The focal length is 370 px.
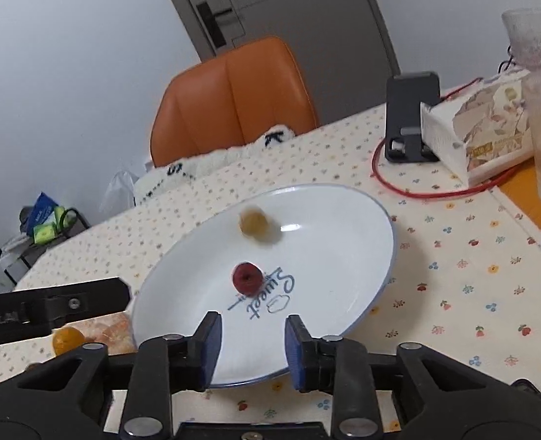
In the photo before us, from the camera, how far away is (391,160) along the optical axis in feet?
1.237

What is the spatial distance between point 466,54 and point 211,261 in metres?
1.115

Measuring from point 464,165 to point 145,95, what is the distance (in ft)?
5.439

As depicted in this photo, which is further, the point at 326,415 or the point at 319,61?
the point at 319,61

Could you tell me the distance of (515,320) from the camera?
0.173 metres

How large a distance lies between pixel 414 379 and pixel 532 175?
11.69 inches

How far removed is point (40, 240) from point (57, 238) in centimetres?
10.5

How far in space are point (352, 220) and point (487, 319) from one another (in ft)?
0.418

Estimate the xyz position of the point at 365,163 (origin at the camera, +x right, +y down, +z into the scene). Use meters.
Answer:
(0.108, -0.065, 0.407)

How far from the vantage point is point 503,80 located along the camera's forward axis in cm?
27.0

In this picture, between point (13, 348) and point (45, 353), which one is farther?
point (13, 348)

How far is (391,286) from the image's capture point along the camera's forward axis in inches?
9.47

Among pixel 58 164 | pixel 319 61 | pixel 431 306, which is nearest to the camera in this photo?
pixel 431 306

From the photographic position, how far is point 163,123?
89.8cm

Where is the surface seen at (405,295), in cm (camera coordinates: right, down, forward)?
(9.0, 4.9, 22.8)

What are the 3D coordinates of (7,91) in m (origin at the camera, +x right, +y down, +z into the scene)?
(-1.403, -0.716, 1.513)

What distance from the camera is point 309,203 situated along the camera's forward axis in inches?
12.46

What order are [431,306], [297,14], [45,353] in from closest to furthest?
[431,306] → [45,353] → [297,14]

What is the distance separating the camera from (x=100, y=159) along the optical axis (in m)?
1.769

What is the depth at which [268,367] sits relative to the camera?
219 millimetres

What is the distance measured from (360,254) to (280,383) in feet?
0.348

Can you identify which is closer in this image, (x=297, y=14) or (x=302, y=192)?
(x=302, y=192)

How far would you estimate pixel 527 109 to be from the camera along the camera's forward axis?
22.3 centimetres
